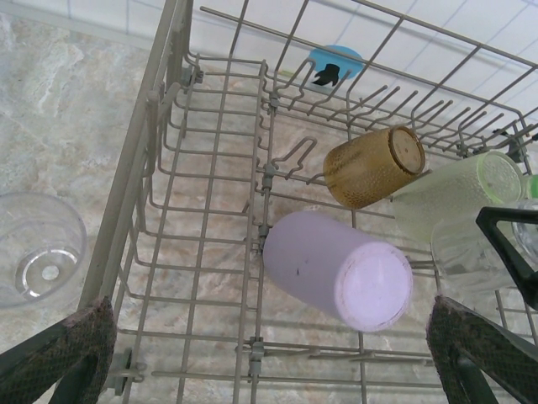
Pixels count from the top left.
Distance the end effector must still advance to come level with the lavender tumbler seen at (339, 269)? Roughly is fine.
10 centimeters

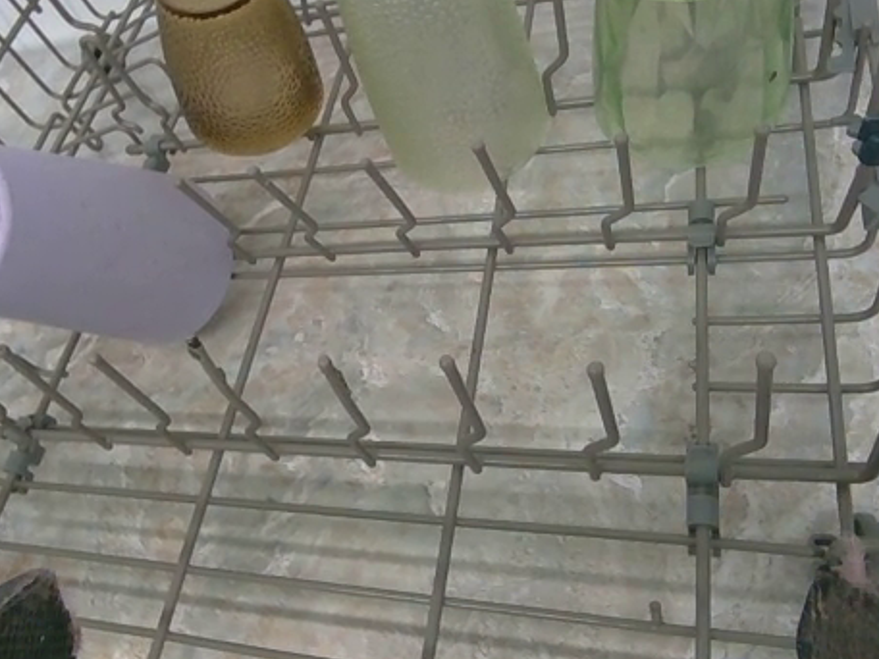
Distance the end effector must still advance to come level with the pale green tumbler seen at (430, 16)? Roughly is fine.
23 centimeters

